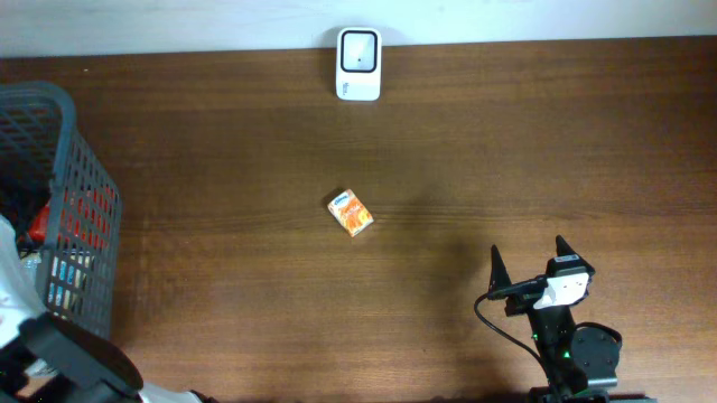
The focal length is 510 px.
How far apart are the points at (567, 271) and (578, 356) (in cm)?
19.4
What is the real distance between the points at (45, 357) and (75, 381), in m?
0.034
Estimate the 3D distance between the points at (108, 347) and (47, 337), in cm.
7.9
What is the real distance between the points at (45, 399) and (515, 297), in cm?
55.2
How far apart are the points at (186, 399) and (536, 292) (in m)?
0.483
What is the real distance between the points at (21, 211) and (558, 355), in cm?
73.2
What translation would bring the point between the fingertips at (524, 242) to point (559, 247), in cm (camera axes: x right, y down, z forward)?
5.1, 0.8, -0.2
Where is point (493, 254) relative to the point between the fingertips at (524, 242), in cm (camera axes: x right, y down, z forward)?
-4.9, 1.8, -0.7
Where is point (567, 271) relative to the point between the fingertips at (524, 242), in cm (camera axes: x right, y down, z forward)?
6.2, 4.3, -0.6
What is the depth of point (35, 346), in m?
0.408
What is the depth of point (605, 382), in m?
0.582
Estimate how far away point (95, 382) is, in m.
0.440
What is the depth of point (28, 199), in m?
0.701
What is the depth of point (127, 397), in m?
0.461
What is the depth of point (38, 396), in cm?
45.2
